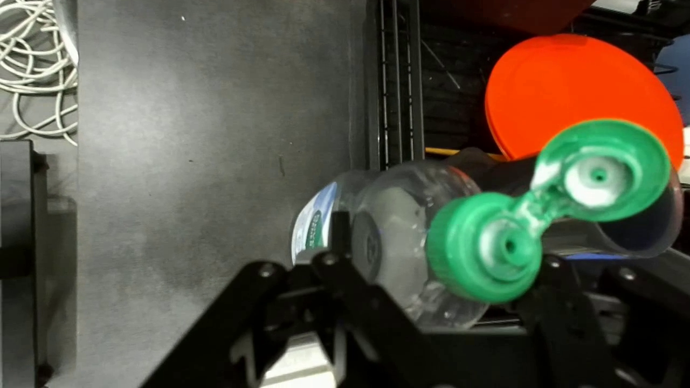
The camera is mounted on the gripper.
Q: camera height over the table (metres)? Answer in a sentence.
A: The camera is 0.314 m above the table.
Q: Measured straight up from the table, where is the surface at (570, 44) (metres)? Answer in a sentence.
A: Measured up from the table, the surface at (570, 44) is at 0.073 m.
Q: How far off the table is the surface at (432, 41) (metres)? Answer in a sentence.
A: Measured up from the table, the surface at (432, 41) is at 0.025 m.
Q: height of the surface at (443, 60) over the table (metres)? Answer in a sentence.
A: Relative to the table, the height of the surface at (443, 60) is 0.025 m.
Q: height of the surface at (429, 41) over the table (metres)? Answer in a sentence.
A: The surface at (429, 41) is 0.025 m above the table.
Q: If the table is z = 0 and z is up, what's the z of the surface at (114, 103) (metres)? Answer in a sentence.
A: Measured up from the table, the surface at (114, 103) is at 0.000 m.
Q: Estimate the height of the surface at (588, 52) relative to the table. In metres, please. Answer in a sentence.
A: The surface at (588, 52) is 0.076 m above the table.
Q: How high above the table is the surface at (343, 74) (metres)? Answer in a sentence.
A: The surface at (343, 74) is 0.000 m above the table.
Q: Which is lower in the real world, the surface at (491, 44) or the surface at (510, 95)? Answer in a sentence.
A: The one that's lower is the surface at (491, 44).
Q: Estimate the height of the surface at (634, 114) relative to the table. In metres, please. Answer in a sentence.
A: Measured up from the table, the surface at (634, 114) is at 0.091 m.
